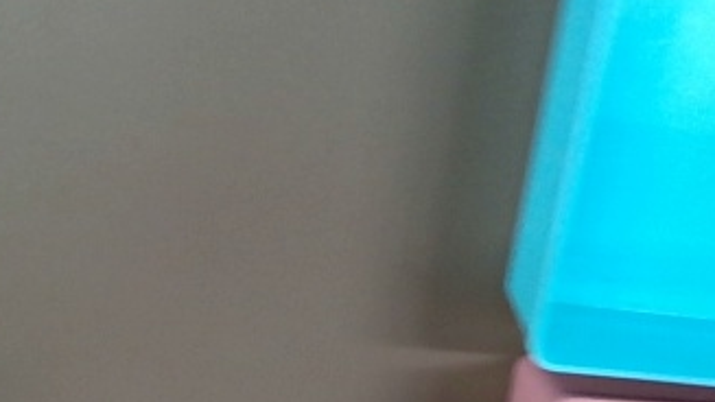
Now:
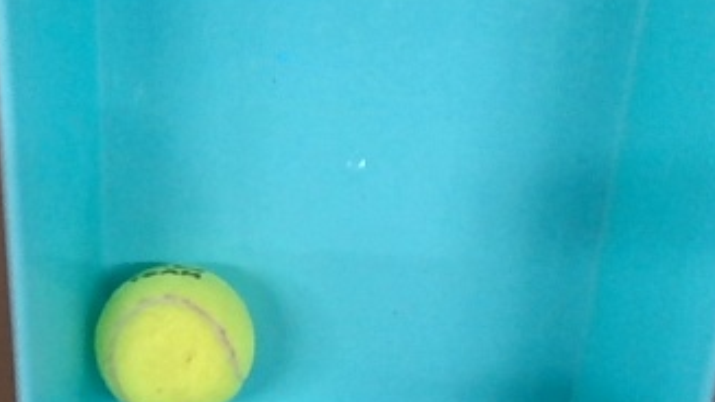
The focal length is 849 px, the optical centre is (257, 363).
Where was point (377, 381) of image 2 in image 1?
out of view
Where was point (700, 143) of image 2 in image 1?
out of view
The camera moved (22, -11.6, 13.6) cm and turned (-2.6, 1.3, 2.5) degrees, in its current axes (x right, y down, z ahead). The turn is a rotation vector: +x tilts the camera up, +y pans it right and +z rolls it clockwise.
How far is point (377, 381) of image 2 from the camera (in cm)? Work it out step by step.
Same point in image 1: out of view, so can't triangulate
Depth by eye: about 37.6 cm
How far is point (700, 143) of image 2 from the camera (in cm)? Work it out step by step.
Same point in image 1: out of view, so can't triangulate
Depth by eye: about 28.5 cm
